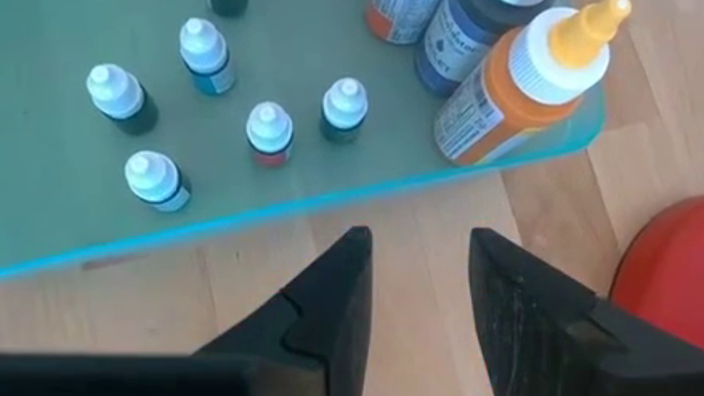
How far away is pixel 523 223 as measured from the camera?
245mm

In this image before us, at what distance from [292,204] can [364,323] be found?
0.14 meters

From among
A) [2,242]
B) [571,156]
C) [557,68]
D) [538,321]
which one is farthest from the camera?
[571,156]

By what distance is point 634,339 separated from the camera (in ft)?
0.20

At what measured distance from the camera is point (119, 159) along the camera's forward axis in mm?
226

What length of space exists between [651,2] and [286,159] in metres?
0.22

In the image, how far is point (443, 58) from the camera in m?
0.22

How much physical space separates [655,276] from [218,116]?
20.5 cm

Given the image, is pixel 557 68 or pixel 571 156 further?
pixel 571 156

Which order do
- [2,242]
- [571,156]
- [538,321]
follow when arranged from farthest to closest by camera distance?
[571,156], [2,242], [538,321]

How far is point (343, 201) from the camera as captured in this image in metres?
0.23

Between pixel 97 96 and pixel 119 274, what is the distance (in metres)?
0.08

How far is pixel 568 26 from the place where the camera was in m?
0.14

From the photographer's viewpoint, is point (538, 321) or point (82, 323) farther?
point (82, 323)

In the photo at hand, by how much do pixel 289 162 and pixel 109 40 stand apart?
0.10 metres

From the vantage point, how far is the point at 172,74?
235 mm

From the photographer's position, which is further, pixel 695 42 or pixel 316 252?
pixel 695 42

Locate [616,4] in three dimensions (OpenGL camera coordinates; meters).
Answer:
(0.069, 0.050, -0.130)

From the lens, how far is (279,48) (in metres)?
0.24

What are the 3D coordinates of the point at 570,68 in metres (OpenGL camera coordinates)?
(0.065, 0.039, -0.151)

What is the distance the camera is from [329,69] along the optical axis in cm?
24.4

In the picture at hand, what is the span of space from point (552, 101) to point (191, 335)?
6.59 inches

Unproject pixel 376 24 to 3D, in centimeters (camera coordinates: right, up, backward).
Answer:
(1.1, 8.1, -23.9)
